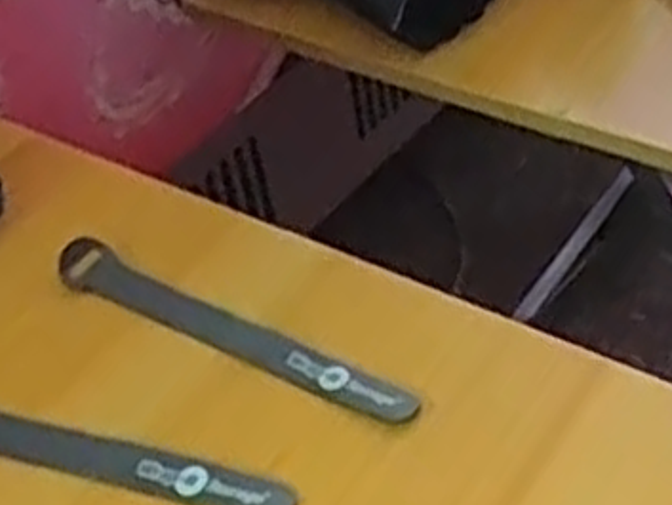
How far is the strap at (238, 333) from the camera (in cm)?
54.5
